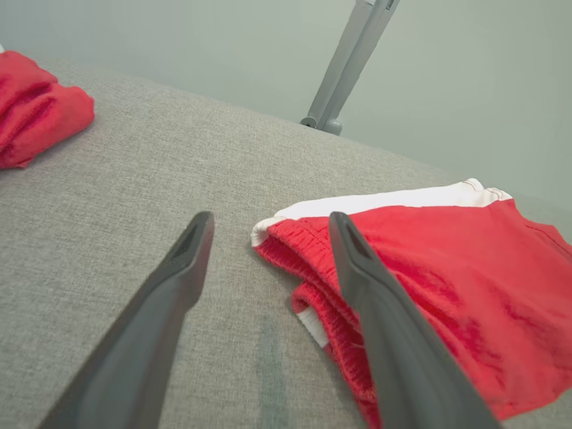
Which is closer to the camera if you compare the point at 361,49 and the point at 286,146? The point at 286,146, it seems.
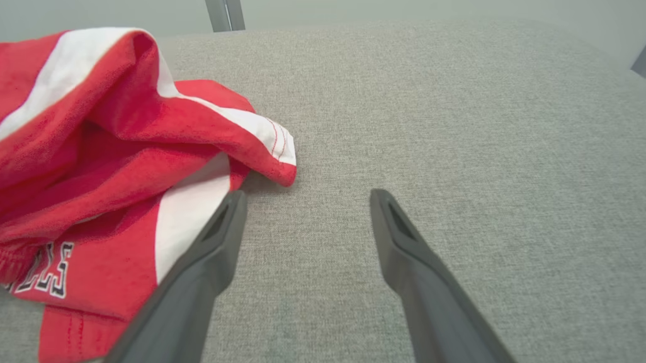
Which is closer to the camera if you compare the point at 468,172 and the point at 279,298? The point at 279,298, it seems.
